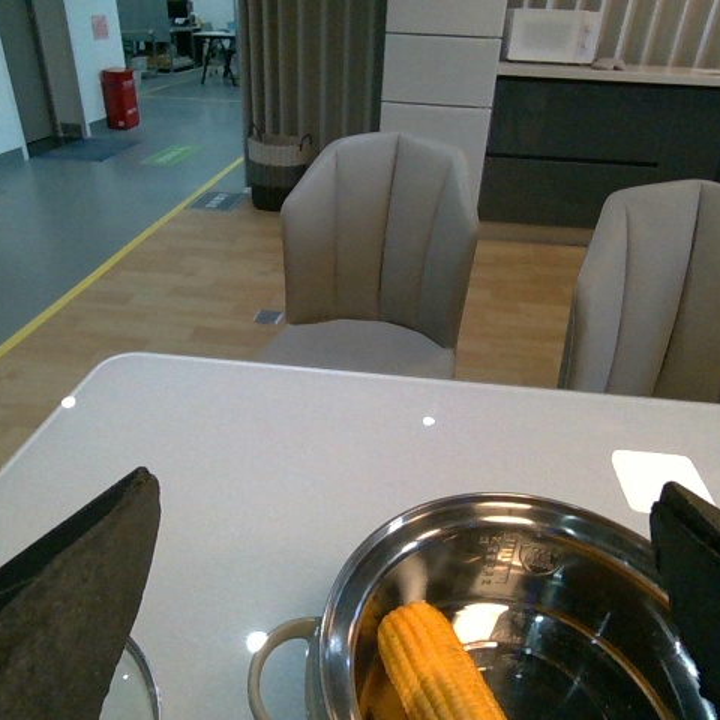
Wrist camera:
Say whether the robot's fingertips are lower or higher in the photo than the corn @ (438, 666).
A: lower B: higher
B: higher
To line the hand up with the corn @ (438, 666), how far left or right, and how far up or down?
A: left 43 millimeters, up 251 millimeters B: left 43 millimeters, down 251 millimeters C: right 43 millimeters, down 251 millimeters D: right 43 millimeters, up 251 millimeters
C: right 43 millimeters, down 251 millimeters
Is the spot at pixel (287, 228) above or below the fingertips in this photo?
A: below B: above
B: above
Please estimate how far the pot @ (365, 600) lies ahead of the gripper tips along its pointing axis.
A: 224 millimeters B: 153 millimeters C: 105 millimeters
B: 153 millimeters
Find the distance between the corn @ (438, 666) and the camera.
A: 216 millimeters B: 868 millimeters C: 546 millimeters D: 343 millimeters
D: 343 millimeters
